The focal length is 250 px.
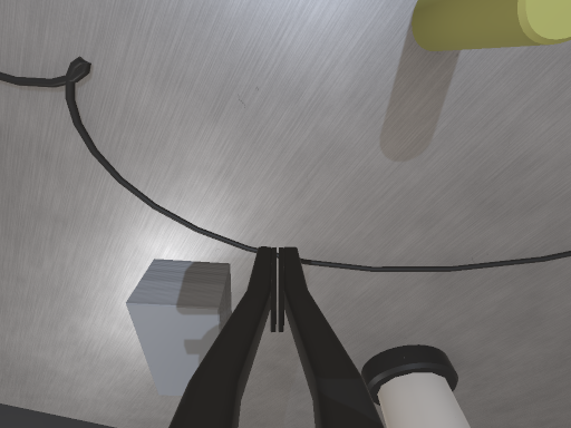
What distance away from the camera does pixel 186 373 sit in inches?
7.44

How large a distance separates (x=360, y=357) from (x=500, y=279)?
5.62 inches

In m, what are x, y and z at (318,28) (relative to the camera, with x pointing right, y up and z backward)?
(0.015, 0.083, -0.112)

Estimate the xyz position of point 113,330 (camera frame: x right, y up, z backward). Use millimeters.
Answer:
(-155, -105, -225)

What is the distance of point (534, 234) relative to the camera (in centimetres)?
17.4

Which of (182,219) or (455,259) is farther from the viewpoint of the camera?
(455,259)

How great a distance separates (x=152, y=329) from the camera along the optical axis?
0.525 ft

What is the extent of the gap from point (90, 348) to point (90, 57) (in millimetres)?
254

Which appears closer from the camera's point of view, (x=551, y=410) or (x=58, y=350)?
(x=58, y=350)

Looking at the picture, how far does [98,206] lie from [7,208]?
5.8 centimetres

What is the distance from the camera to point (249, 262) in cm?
18.5

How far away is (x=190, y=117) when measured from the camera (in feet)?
0.431

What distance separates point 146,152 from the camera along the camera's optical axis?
141mm

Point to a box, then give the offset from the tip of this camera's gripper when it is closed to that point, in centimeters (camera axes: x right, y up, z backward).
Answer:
[180, 317], offset (-6.2, -4.8, -6.3)

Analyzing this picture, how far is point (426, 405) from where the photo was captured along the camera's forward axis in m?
0.209

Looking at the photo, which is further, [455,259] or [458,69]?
[455,259]

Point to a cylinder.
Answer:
(490,23)

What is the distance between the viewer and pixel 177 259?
0.182m

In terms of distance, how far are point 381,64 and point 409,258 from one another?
130mm
